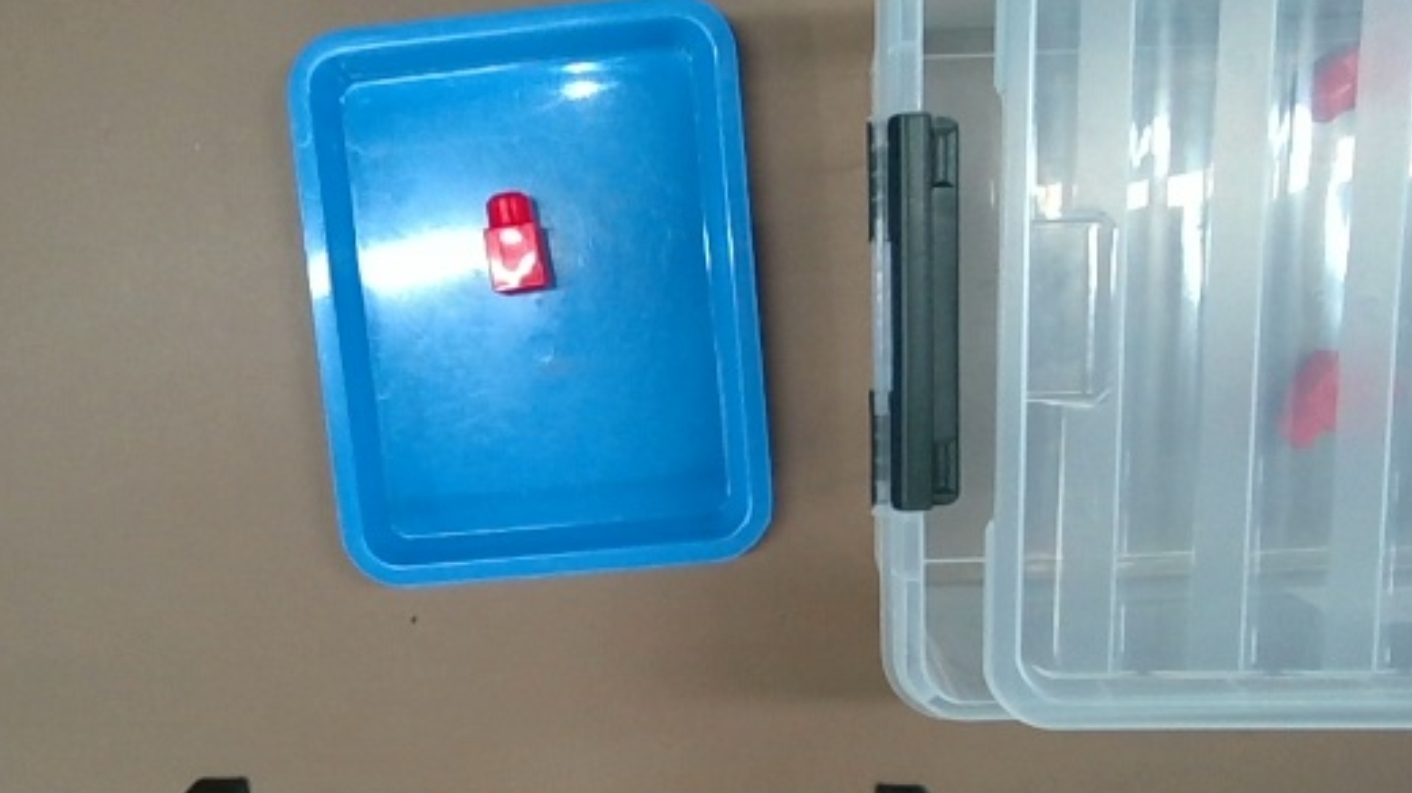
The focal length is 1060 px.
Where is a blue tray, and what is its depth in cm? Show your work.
Pixel: (568, 425)
Edge pixels: (506, 15), (564, 571)
Apparent size = √((564 - 506)² + (571 - 15)²) = 559 px
Physical size ≈ 32.9 cm
Distance = focal length × physical size / apparent size = 1060 × 32.9 / 559 = 62.4 cm
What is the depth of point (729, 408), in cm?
64.3
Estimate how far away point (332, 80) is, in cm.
62.4
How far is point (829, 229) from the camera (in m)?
0.639
